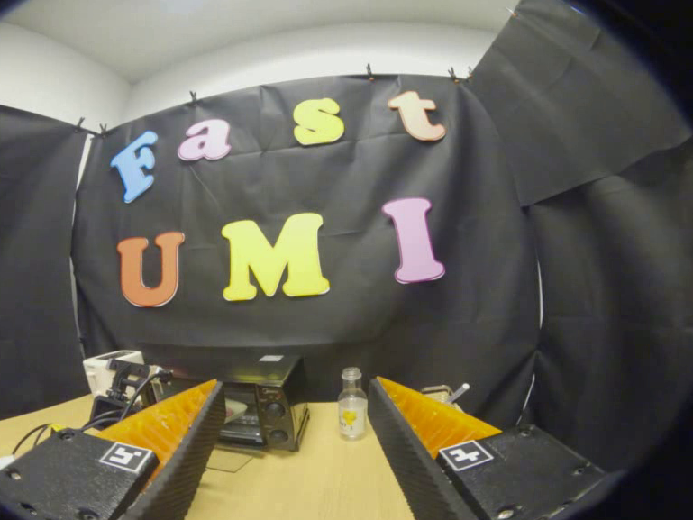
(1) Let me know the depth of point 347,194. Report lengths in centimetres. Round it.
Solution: 100 centimetres or so.
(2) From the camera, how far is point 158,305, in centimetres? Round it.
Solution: It's roughly 91 centimetres from the lens.
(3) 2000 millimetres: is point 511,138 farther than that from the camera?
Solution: no
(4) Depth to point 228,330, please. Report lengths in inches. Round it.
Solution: 36 inches from the camera.
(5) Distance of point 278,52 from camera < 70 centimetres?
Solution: no
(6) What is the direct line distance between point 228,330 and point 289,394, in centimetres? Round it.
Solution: Just about 51 centimetres.
